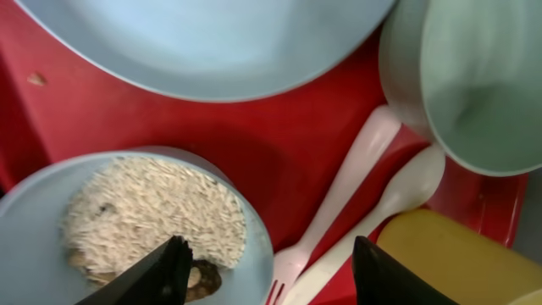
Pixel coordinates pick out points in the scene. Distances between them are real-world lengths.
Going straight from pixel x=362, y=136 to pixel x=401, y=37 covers 64mm.
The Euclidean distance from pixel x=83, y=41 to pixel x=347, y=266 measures 212mm.
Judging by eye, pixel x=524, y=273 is 129mm from the camera.
